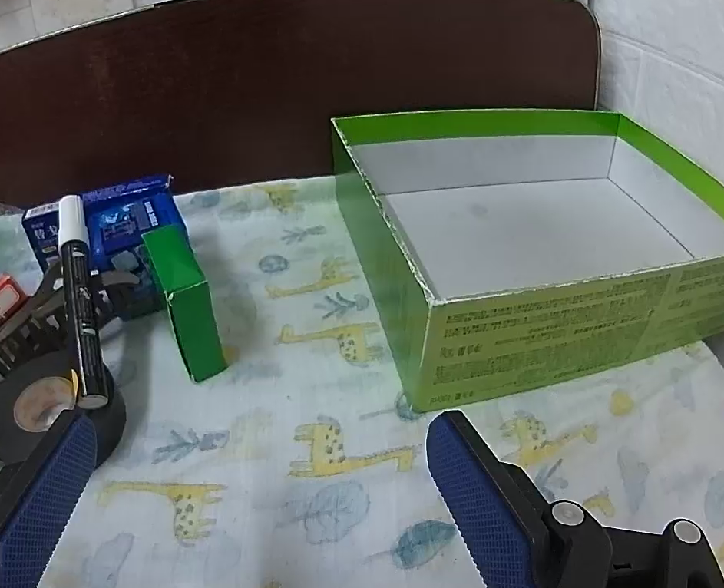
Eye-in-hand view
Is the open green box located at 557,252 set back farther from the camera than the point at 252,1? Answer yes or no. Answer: Yes.
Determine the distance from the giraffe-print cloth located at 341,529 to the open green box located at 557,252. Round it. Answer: 24 cm.
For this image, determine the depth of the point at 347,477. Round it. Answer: 19 cm.
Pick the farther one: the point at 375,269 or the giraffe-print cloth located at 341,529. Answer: The point at 375,269.
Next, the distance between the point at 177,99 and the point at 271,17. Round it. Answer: 9 cm.
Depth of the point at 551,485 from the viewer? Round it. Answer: 18 cm.
